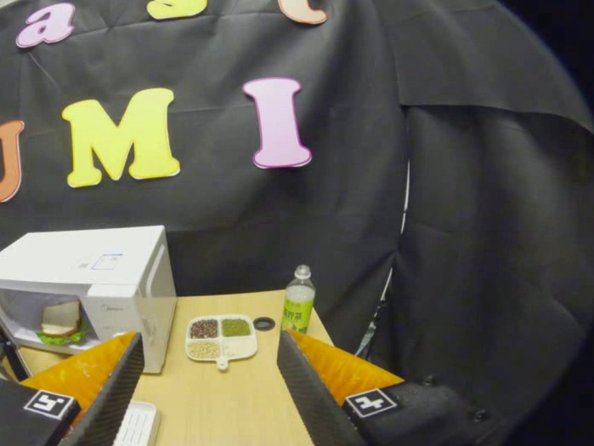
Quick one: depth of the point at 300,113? 76.3 centimetres
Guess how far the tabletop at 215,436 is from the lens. 30.9 centimetres
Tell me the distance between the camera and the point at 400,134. 85.8 centimetres
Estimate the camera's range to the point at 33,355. 33.4 centimetres
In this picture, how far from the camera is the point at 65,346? 37.4 centimetres
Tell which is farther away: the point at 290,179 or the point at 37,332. the point at 290,179
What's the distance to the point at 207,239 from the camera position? 81.0 centimetres
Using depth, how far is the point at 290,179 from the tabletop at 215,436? 75.8 centimetres
